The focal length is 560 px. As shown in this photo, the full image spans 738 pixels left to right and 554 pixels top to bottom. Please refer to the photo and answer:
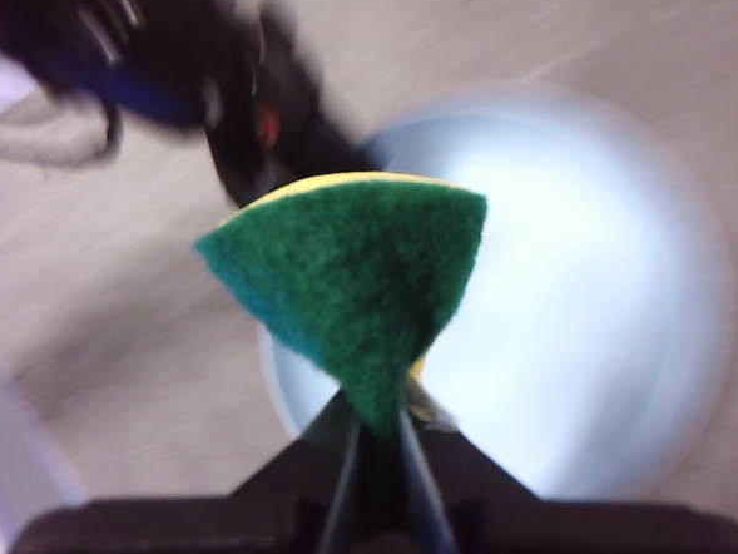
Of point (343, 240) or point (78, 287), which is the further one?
point (78, 287)

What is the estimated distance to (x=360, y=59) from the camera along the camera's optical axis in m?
0.510

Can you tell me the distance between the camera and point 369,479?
0.105 metres

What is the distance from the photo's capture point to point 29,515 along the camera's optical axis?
1.147 feet

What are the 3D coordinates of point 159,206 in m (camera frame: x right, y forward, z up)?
(-0.170, 0.464, 0.058)

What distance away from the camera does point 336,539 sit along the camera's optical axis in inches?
3.21

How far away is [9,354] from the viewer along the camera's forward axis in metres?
0.419

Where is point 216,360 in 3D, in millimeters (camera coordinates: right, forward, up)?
(-99, 370, -54)

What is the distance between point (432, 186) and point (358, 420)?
0.046 meters

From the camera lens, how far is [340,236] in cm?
9.7

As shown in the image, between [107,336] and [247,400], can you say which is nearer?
[247,400]

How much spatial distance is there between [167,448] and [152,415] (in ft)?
0.086

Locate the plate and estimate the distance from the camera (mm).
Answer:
[570, 296], 326 mm

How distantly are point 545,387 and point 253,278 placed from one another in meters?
0.238

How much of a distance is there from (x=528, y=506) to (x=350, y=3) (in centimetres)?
58.4

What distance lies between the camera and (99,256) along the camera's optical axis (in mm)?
449

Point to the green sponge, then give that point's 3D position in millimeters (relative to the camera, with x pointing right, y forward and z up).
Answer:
(358, 276), at (-2, 98, 0)

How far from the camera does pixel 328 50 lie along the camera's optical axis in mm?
528

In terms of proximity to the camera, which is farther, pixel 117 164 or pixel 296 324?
pixel 117 164
